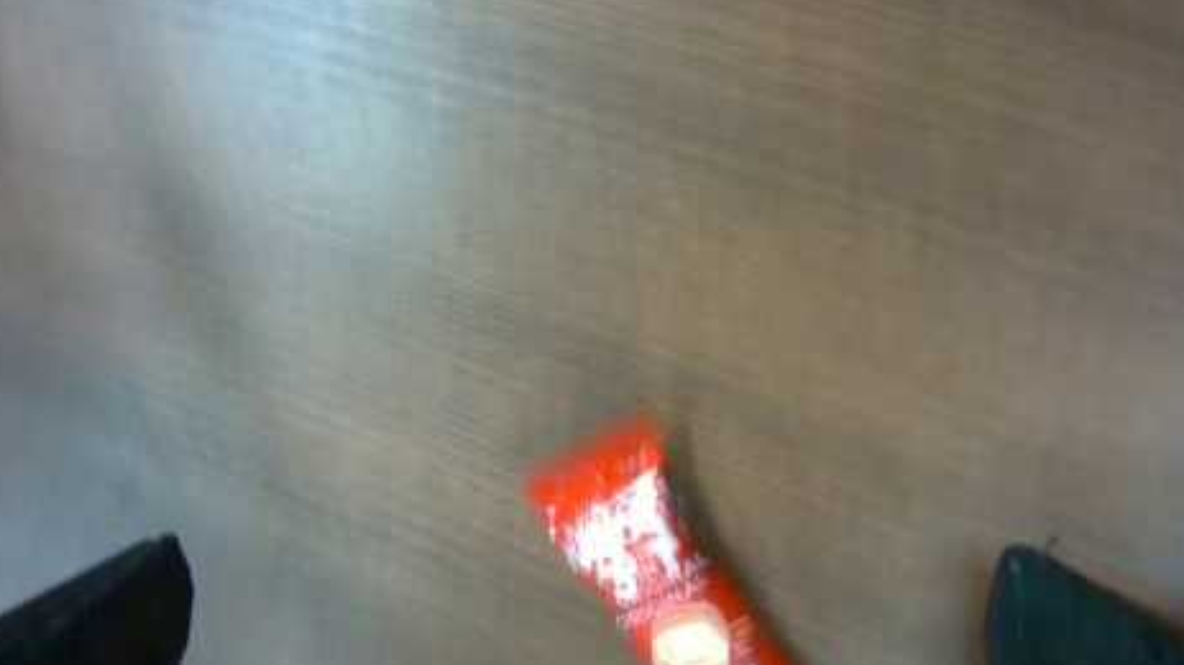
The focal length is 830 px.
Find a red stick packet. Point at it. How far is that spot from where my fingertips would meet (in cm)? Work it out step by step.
Where the fingertips would meet: at (586, 583), depth ≈ 9.5 cm
Red stick packet: at (599, 494), depth ≈ 19.5 cm
Ahead = object depth - fingertip depth = 19.5 - 9.5 = 10.0 cm
Right of the fingertips ≈ 0.3 cm
Down from the fingertips ≈ 1.6 cm
Distance = √(ahead² + right² + down²) = √(10.0² + 0.3² + 1.6²) = 10.1 cm
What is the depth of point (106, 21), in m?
0.23
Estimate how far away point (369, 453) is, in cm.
21.9
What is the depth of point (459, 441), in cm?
21.3
